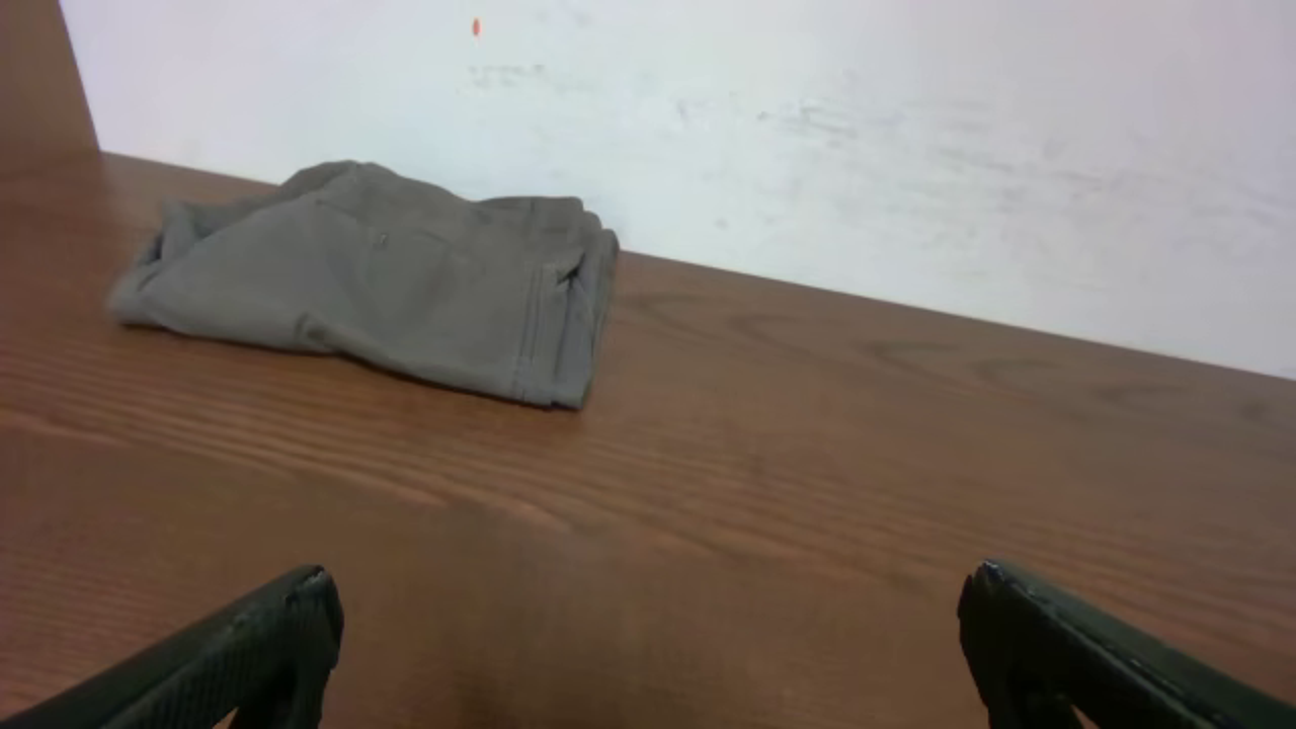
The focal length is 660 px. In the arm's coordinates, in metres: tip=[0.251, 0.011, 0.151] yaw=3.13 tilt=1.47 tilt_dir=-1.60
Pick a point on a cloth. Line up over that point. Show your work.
Cloth: at (361, 266)
Going straight down, the gripper lands: below the picture
Offset right in the picture ≈ -0.169 m
Offset up in the picture ≈ 0.334 m
Picture right, in the arm's axes = (cos(yaw), sin(yaw)) = (cos(3.13), sin(3.13)) = (-1.000, 0.012)
Picture up, in the arm's axes = (-sin(yaw), cos(yaw)) = (-0.012, -1.000)
Move = offset right * picture right + offset up * picture up = -0.169 * (-1.000, 0.012) + 0.334 * (-0.012, -1.000) = (0.165, -0.336) m
New position = tip + move = (0.251, 0.011) + (0.165, -0.336) = (0.416, -0.325) m
Distance to move = sqrt(0.165^2 + (-0.336)^2) = 0.374 m
Already lined up (within 0.02 m)? 0.374 >= 0.02, so no
